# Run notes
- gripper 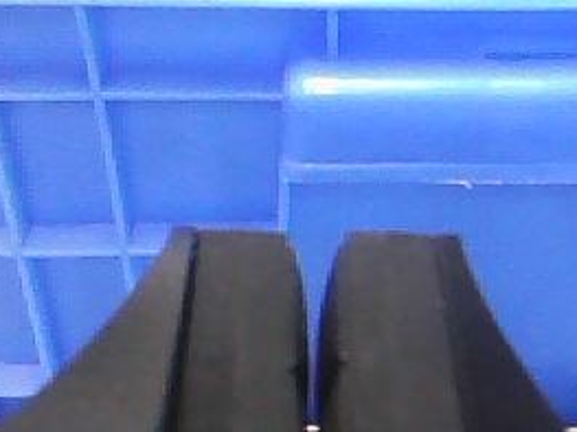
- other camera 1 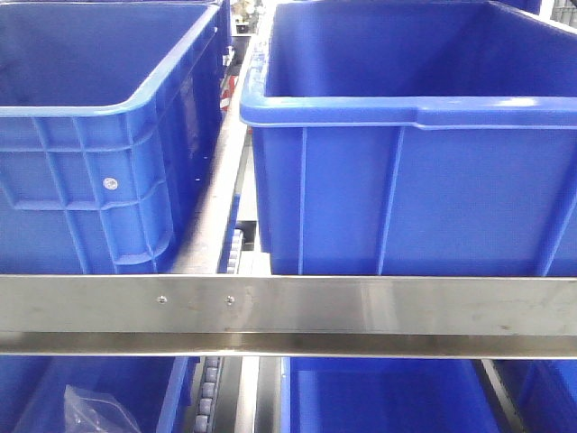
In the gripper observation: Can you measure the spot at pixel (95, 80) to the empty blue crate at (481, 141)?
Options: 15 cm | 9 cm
9 cm

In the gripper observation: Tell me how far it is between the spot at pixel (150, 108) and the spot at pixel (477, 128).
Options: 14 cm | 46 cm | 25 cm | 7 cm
7 cm

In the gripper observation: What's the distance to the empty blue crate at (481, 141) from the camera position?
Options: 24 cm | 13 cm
24 cm

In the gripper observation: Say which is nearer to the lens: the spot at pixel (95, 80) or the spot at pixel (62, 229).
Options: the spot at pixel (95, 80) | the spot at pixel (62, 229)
the spot at pixel (95, 80)

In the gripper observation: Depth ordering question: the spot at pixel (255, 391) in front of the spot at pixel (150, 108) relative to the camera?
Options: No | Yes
Yes

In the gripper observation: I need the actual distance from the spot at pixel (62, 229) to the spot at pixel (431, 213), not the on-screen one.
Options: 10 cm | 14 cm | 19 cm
10 cm

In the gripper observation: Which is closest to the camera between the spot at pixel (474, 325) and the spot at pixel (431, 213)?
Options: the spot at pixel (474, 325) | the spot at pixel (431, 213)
the spot at pixel (474, 325)

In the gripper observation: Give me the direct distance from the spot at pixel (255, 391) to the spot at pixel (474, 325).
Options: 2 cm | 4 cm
2 cm

